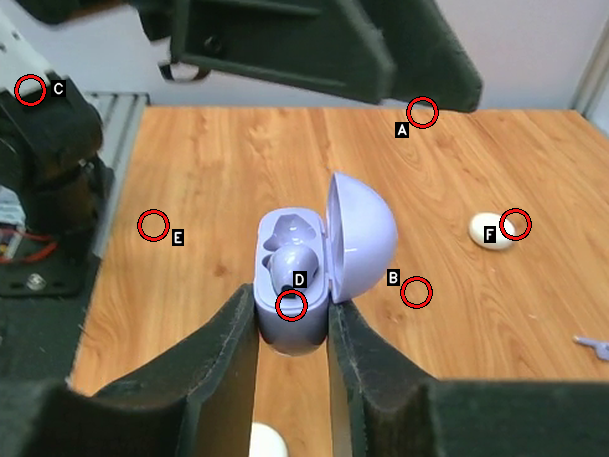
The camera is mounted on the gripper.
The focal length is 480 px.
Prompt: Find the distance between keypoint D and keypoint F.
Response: Looks like 50.4 cm.

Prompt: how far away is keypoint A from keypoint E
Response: Best guess: 46.5 cm.

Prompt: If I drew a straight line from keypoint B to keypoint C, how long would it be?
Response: Roughly 38.3 cm.

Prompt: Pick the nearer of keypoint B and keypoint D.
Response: That's keypoint D.

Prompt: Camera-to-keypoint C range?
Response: I'd estimate 39.7 cm.

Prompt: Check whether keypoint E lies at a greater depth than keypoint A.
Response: no

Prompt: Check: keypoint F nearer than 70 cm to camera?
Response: yes

